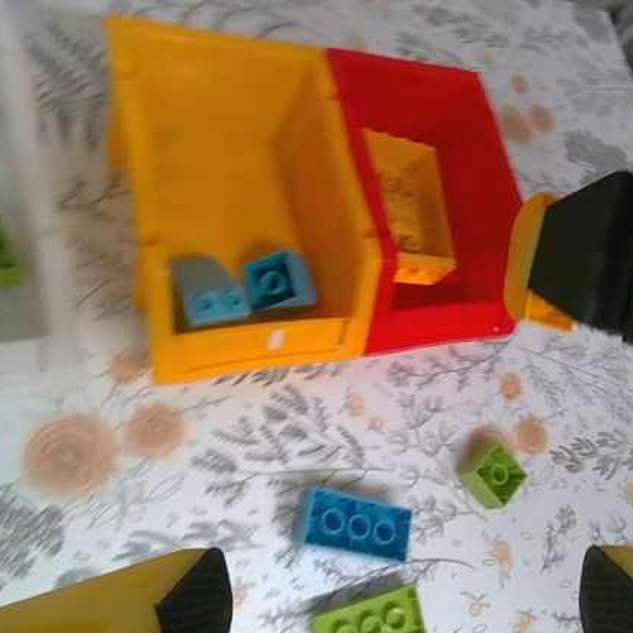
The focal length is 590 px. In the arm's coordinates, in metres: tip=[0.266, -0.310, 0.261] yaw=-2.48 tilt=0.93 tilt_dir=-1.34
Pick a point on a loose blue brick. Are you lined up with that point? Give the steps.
Loose blue brick: pixel (354, 522)
Going straight down, the gripper lands at: (168, 582)
Offset right in the picture ≈ 0.094 m
Offset up in the picture ≈ 0.032 m
Picture right, in the arm's axes = (cos(yaw), sin(yaw)) = (cos(-2.48), sin(-2.48)) = (-0.789, -0.614)
Picture up, in the arm's axes = (-sin(yaw), cos(yaw)) = (0.614, -0.789)
Move = offset right × picture right + offset up × picture up = 0.094 × (-0.789, -0.614) + 0.032 × (0.614, -0.789) = (-0.055, -0.083) m
Goal = tip + move = (0.266, -0.310) + (-0.055, -0.083) = (0.211, -0.393) m
Length of the move = √((-0.055)² + (-0.083)²) = 0.100 m
Lined up (within 0.02 m)? 0.100 ≥ 0.02, so no
